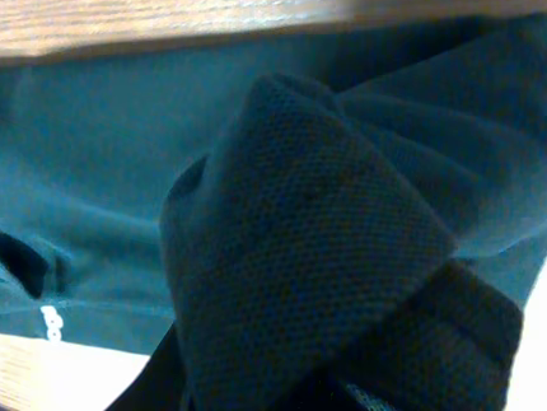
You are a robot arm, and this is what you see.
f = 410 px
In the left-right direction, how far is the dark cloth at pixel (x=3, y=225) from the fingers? Estimate: 12.3 cm left.
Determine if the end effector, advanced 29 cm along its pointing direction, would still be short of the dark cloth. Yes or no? No.
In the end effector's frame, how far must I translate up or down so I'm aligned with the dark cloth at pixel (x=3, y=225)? Go 4.3 cm down.
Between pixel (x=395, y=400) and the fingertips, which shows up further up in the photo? In the photo, the fingertips appear further up.
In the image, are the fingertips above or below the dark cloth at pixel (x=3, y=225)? In the image, the fingertips are below the dark cloth at pixel (x=3, y=225).
